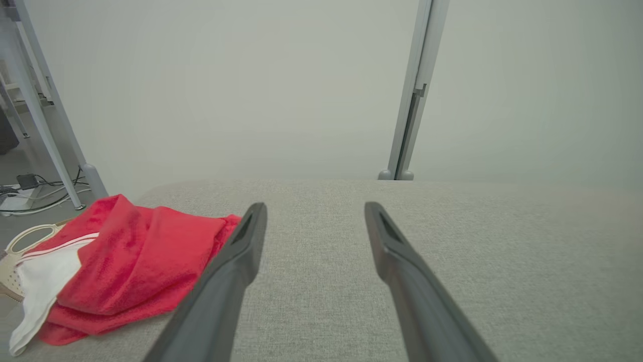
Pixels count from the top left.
depth reading for the point at (581, 279) (m): 0.26
the point at (328, 49) distance to camera (m): 0.63
farther from lens, the point at (133, 150) or the point at (337, 259): point at (133, 150)
the point at (223, 187) vs the point at (375, 212) closest: point at (375, 212)
estimated depth of the point at (546, 209) (m): 0.39
range the point at (337, 259) to the point at (581, 279) (m): 0.27
